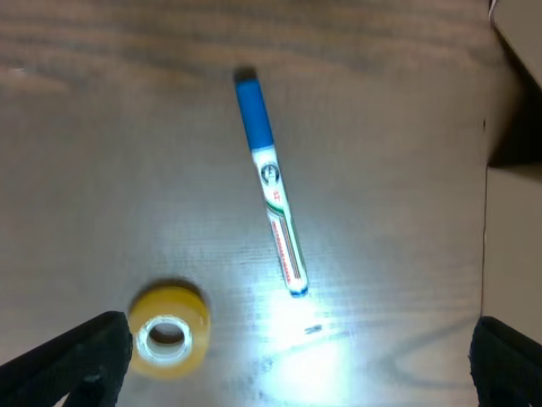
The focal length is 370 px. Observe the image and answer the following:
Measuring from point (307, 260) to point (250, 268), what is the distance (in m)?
0.040

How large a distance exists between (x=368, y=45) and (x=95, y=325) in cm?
20.9

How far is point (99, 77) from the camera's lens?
0.701 ft

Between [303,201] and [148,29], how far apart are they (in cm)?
13.6

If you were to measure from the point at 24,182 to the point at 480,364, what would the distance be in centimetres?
24.6

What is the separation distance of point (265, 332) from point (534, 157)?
0.762 ft

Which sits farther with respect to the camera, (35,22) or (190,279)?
(190,279)

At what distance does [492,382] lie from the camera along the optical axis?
8.0 cm

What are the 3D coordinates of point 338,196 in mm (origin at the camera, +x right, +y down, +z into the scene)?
(45, -5, 244)

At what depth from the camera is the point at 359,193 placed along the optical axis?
0.805ft

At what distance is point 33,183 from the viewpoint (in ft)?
0.740

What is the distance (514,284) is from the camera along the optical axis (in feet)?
0.773

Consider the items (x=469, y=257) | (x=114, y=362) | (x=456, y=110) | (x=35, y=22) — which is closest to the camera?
(x=114, y=362)

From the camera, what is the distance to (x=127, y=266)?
0.244 m

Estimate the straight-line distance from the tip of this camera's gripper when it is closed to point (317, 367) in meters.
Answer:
0.208

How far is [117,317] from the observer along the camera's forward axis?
0.095m

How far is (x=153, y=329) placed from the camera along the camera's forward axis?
25.4cm

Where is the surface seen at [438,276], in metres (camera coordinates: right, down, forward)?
(0.127, 0.055, 0.268)

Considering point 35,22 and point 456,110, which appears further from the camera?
point 456,110

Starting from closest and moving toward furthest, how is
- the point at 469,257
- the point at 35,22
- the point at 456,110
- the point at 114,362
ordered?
the point at 114,362 < the point at 35,22 < the point at 456,110 < the point at 469,257

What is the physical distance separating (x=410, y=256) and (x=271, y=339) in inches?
4.66

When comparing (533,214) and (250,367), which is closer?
(533,214)

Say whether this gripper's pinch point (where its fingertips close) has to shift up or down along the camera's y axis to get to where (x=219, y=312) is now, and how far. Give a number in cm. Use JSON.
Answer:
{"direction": "down", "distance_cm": 4.2}

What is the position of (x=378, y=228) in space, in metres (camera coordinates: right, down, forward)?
(0.076, 0.018, 0.253)

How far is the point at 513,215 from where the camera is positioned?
0.743 feet

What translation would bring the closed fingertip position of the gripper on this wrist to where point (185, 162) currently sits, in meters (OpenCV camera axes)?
(-0.058, -0.059, 0.135)

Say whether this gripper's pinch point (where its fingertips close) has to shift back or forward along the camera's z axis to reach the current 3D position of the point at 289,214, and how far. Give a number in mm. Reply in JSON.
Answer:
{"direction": "forward", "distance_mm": 136}
